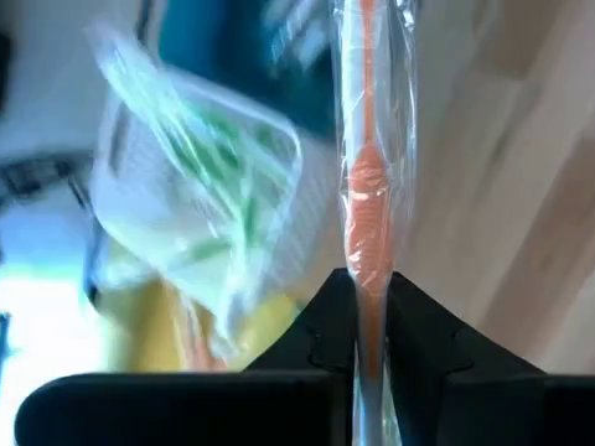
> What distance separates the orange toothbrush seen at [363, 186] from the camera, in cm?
10.6 cm.
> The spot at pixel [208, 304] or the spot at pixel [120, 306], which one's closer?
The spot at pixel [208, 304] is in front.
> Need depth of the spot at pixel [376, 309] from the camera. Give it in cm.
8.9 cm from the camera.
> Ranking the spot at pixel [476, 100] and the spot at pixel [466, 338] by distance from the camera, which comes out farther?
I think the spot at pixel [476, 100].
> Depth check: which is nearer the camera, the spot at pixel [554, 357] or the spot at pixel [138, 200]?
That's the spot at pixel [554, 357].
